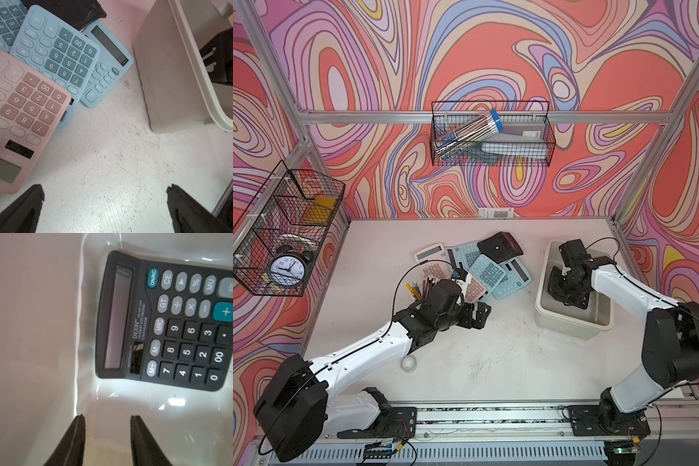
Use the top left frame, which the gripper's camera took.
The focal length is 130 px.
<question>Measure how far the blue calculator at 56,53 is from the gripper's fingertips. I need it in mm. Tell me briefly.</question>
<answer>196 mm, roughly.</answer>
